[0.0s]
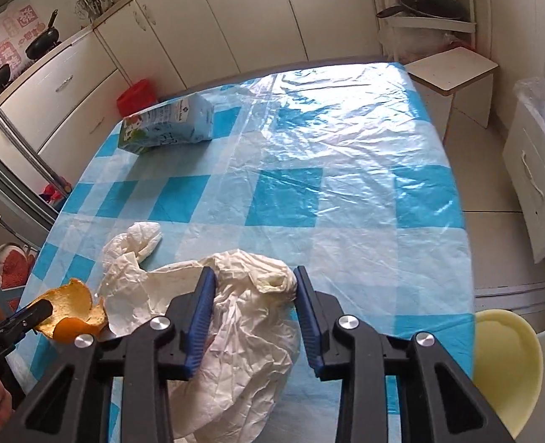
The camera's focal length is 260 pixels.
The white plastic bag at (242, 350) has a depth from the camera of 3.9in.
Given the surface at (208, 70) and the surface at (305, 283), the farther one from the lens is the surface at (208, 70).
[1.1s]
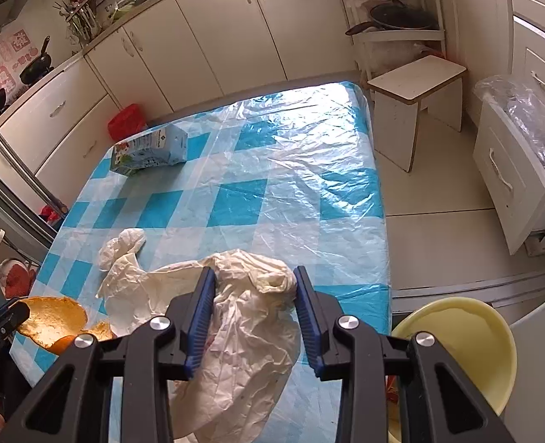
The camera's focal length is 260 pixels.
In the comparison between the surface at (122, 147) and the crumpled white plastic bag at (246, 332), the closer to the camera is the crumpled white plastic bag at (246, 332).
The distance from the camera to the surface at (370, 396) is 2.0in.
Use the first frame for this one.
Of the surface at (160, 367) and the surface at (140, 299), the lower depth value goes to the surface at (160, 367).
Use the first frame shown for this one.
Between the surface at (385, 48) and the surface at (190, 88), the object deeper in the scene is the surface at (190, 88).
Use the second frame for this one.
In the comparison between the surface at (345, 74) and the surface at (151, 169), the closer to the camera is the surface at (151, 169).
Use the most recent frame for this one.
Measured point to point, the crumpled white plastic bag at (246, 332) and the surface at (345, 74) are 50.7in apart.
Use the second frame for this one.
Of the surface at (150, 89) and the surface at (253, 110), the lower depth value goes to the surface at (253, 110).
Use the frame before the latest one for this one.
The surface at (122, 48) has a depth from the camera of 42.4in.
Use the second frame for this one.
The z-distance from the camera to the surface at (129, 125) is 50.5in.
